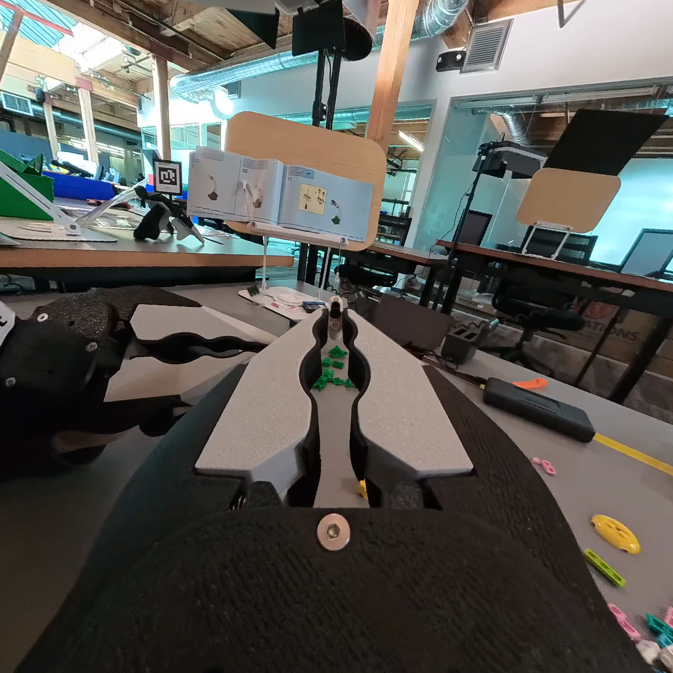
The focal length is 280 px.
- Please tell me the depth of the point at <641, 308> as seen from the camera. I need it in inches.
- 48.1 in
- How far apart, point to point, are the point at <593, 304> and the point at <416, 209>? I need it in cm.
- 232.4 cm
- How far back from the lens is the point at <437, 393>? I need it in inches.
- 3.3 in
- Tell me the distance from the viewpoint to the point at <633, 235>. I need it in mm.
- 2720 mm
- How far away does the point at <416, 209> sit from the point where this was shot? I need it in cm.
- 386.5 cm
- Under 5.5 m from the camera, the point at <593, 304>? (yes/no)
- yes
